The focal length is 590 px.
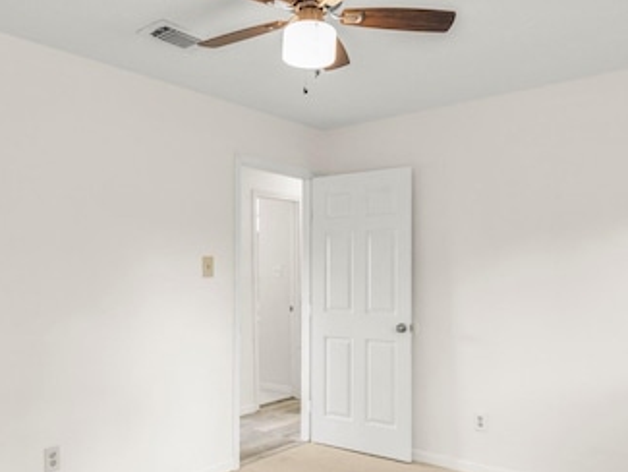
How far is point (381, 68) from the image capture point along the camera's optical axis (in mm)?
3403

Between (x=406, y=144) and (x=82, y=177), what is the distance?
231 centimetres

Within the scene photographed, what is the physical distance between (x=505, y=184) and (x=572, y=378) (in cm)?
126

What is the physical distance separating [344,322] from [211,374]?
3.84ft

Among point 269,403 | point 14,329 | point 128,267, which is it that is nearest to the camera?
point 14,329

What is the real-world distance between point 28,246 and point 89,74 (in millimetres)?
1005

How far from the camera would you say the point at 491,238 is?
3980mm

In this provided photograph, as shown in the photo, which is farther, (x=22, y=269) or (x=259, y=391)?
(x=259, y=391)

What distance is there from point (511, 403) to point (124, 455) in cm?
241

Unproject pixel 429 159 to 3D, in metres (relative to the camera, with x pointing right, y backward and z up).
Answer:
(0.80, -4.28, 0.52)

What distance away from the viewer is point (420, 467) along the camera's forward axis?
4.06 meters

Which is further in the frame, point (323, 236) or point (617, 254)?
point (323, 236)

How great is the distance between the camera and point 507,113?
3.95 meters

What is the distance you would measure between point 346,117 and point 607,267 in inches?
78.9

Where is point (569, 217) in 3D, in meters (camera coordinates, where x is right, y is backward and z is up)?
(1.52, -3.70, 0.10)

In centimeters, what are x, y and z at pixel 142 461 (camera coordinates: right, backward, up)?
(-100, -332, -131)

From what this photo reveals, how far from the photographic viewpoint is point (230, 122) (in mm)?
4036

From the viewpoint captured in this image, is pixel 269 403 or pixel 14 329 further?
pixel 269 403

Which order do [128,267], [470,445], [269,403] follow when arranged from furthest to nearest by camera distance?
[269,403] → [470,445] → [128,267]

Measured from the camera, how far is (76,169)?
3099 millimetres

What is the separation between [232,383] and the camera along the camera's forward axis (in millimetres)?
3943

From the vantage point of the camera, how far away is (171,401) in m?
3.52

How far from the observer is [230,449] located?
12.8 ft
